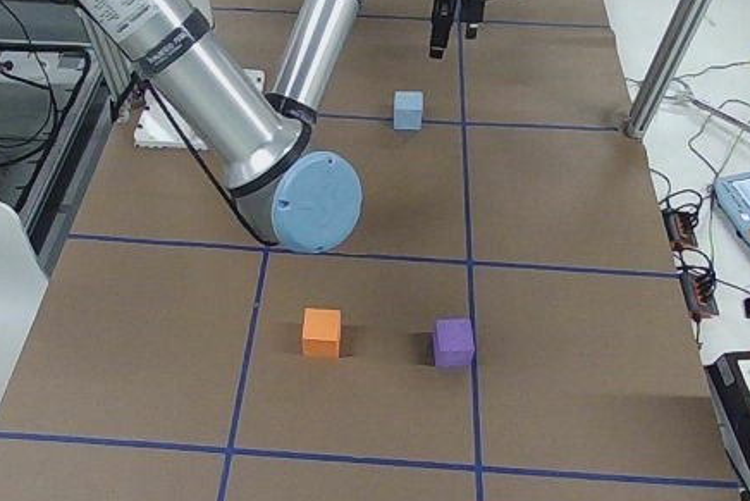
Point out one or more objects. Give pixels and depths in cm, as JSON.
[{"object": "reacher grabber stick", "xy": [680, 90], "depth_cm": 168.0}]
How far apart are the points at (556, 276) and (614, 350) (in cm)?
17.7
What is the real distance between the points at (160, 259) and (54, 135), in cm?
151.7
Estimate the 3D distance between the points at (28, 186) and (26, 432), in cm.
153.1
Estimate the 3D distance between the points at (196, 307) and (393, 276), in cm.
37.1
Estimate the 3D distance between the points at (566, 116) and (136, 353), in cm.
107.3
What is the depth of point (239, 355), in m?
1.116
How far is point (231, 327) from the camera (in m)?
1.148
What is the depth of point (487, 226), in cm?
128.3
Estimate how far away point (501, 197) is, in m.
1.328
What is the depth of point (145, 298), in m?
1.183
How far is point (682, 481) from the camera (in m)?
0.987
